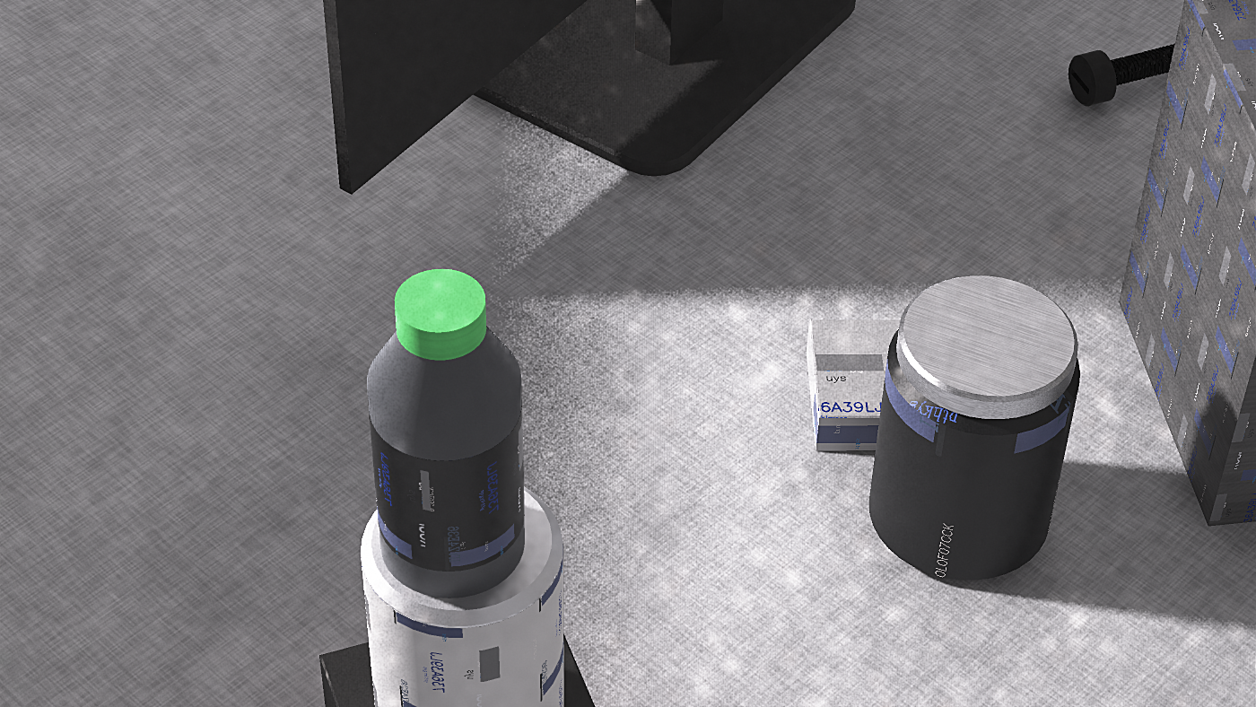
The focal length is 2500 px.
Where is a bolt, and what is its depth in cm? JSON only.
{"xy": [1106, 74], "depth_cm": 143.9}
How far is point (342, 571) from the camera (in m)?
1.20
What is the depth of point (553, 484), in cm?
124.5
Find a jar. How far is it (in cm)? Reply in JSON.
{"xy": [973, 427], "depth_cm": 112.6}
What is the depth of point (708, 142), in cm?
142.1
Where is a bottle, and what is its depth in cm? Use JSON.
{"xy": [447, 441], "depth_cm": 83.4}
